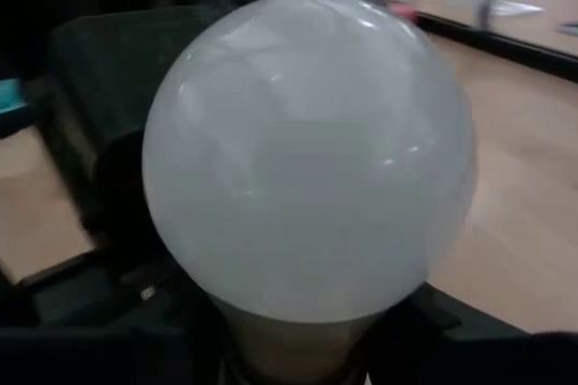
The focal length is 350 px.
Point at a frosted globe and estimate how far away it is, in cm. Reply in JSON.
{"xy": [309, 174], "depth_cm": 5.3}
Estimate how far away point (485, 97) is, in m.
0.359
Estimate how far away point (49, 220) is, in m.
0.271
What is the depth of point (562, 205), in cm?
23.1
